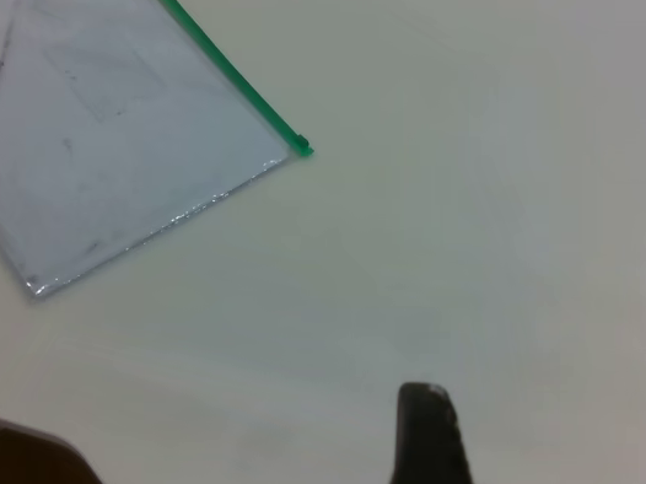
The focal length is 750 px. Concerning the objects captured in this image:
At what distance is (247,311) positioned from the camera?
1.670 feet

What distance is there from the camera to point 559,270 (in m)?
0.56

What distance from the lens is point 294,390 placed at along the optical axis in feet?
1.59

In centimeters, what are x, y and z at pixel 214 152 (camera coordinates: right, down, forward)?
(-8.4, -6.9, 57.3)

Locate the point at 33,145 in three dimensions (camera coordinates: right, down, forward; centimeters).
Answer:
(-21.7, -7.2, 55.5)

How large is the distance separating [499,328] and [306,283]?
138 millimetres

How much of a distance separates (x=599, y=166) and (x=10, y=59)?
0.48 meters

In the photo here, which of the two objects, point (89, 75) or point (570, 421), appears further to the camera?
point (89, 75)

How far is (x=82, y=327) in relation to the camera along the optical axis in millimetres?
487

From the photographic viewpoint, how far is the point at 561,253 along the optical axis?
568 mm

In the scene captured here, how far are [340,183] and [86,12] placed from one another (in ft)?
0.88

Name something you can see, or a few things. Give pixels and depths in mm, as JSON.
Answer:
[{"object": "zipper", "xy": [216, 59], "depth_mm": 621}, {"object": "bag", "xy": [106, 114], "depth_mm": 579}]

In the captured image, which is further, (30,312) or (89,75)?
(89,75)

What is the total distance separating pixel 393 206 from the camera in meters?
0.57

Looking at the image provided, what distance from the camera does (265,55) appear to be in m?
0.63

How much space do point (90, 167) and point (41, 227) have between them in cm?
6.0

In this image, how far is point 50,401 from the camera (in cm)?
46.0
